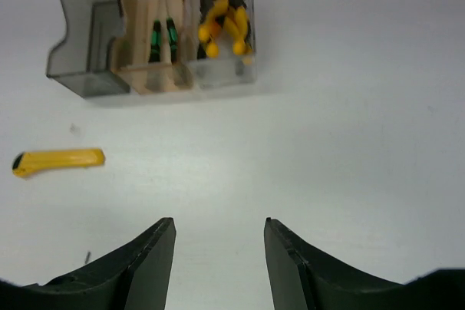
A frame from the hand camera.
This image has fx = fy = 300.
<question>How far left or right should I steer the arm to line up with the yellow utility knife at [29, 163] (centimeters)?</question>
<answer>Left by 25.1 centimetres.</answer>
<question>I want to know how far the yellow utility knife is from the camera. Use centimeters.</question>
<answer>About 39.6 centimetres.</answer>
